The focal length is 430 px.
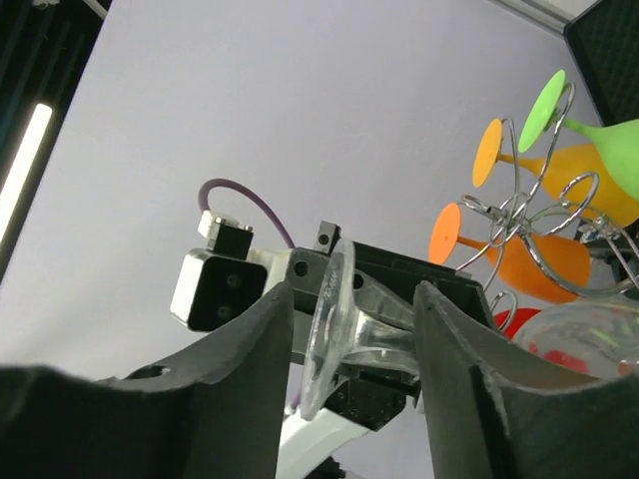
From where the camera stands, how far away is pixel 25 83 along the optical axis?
235.8 centimetres

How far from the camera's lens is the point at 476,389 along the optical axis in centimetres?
7.0

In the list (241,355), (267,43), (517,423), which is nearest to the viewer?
(517,423)

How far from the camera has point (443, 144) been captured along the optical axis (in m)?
0.770

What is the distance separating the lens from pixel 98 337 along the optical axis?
31.02 inches

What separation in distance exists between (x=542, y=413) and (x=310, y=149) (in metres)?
0.746

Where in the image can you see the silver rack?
[526,215]

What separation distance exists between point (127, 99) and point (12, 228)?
222.4 cm

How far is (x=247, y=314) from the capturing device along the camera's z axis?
0.371ft

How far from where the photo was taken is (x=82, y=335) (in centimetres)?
78.8

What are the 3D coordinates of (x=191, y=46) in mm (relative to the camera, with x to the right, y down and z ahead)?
(-215, -328, 752)

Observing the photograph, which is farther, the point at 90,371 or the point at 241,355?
the point at 90,371

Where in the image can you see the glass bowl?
[626, 334]

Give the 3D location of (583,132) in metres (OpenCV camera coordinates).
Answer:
(0.228, -0.093, 0.352)

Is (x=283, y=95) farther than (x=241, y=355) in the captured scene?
Yes

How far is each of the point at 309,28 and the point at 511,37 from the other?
14.48 inches

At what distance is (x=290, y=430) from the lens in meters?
0.406

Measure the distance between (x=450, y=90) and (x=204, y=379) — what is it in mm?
795

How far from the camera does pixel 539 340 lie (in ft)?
0.541
